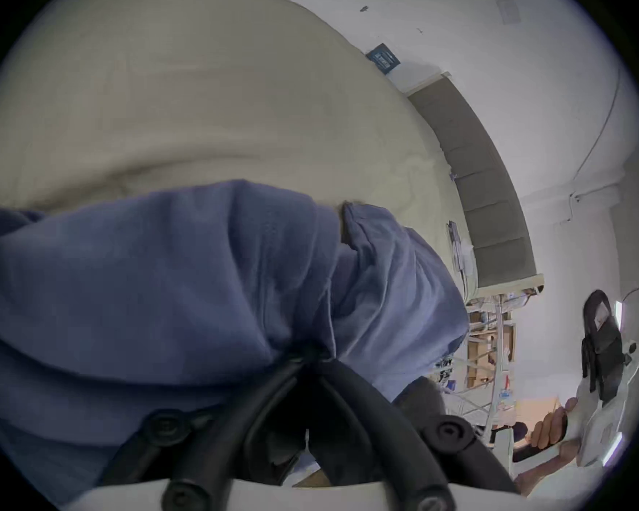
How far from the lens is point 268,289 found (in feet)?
0.33

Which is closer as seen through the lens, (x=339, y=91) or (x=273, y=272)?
(x=273, y=272)

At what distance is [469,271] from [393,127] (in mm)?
570

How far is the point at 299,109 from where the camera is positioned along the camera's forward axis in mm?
170

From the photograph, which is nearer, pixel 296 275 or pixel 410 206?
pixel 296 275

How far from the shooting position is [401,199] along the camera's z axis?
0.29m

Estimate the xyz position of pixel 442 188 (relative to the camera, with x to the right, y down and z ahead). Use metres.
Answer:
(0.403, -0.220, 0.579)

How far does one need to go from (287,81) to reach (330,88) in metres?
0.09

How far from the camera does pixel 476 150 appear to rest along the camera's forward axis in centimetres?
67.9

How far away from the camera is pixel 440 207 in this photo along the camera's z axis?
514mm

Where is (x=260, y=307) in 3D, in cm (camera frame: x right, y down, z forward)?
(-2.9, 2.6, 9.6)

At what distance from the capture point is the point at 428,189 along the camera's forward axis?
0.44 metres

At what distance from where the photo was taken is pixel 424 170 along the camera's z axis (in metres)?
0.46

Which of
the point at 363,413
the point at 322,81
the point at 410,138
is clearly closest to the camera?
the point at 363,413

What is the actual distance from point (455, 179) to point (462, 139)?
0.720 feet

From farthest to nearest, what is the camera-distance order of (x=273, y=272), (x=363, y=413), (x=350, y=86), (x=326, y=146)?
(x=350, y=86)
(x=326, y=146)
(x=273, y=272)
(x=363, y=413)

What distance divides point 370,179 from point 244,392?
0.789 feet

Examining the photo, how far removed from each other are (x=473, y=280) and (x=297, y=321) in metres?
0.83

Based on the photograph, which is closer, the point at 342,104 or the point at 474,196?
the point at 342,104

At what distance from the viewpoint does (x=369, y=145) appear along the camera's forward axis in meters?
0.26

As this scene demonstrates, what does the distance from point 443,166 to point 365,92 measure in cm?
55.3

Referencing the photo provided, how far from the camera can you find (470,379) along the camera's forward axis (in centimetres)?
248.7

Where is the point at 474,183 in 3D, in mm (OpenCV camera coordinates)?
(681, -319, 705)
